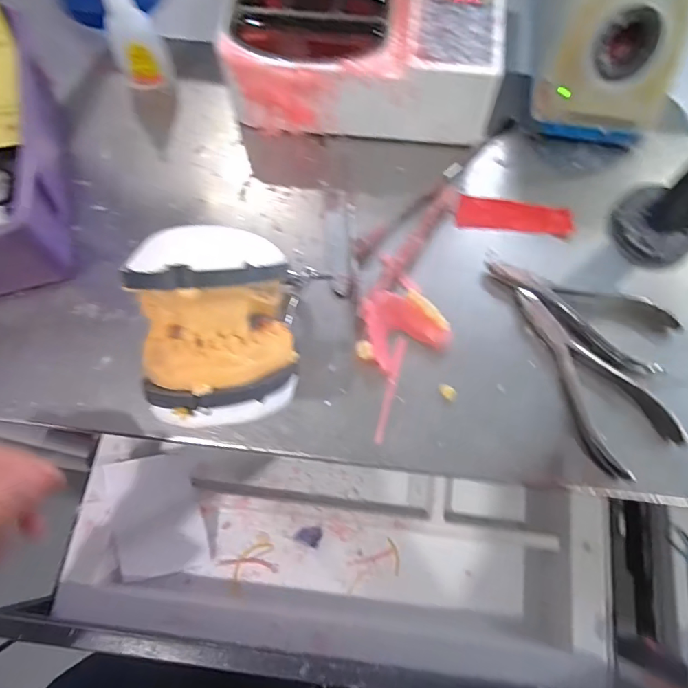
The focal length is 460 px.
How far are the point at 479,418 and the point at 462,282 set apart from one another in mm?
94

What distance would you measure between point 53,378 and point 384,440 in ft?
0.691

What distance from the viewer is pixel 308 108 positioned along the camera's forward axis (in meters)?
0.337

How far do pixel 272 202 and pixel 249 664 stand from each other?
329mm

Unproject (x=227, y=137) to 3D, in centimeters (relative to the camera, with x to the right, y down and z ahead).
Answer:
(-8.6, -15.3, 36.0)

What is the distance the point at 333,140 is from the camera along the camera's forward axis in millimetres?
362

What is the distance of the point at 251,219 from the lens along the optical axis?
33.5 centimetres

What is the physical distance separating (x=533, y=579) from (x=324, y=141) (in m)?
0.411

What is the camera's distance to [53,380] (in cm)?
29.5

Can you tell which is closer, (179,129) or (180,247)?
(180,247)

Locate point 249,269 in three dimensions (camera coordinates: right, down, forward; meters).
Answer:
(-0.039, -0.030, 0.195)

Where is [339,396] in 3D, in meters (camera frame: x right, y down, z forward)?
(-0.003, 0.033, 0.287)

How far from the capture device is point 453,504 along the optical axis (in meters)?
0.426

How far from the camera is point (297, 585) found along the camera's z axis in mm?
404

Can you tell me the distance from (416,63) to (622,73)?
13.8 cm

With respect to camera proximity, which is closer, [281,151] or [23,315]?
[23,315]

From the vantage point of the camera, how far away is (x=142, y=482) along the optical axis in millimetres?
405

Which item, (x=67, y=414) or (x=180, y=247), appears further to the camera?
(x=67, y=414)

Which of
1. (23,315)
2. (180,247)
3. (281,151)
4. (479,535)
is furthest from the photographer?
(479,535)

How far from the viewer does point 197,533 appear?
0.404 m

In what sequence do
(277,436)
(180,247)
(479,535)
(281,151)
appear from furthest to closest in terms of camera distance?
(479,535) > (281,151) > (277,436) > (180,247)

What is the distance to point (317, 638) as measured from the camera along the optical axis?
1.161ft

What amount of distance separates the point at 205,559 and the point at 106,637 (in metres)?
0.096
